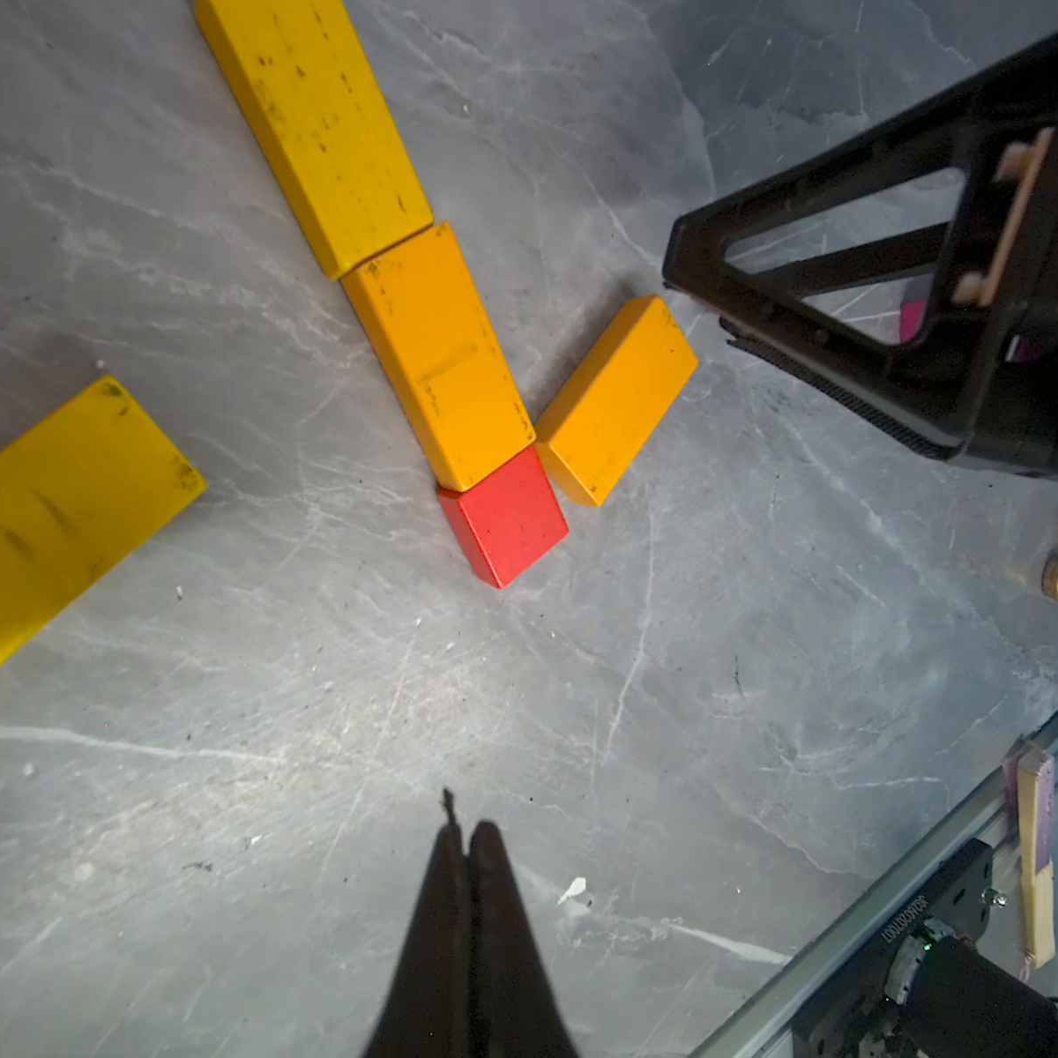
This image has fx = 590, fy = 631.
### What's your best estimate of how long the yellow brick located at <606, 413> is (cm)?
6.5 centimeters

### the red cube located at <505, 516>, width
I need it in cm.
3.2 centimeters

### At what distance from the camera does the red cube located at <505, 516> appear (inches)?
6.9 inches

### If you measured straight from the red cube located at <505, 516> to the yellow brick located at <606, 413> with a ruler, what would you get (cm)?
4.6 centimeters

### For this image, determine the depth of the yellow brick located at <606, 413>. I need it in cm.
18.7 centimeters

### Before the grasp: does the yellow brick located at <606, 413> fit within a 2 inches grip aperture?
yes

